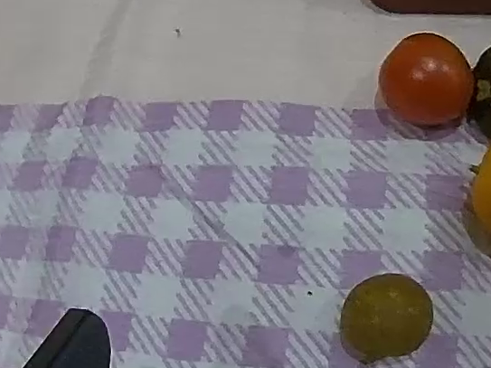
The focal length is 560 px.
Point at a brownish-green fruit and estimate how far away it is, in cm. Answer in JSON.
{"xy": [387, 315], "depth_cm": 14.7}
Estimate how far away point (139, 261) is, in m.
0.177
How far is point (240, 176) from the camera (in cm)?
18.9
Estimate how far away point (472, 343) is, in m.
0.160
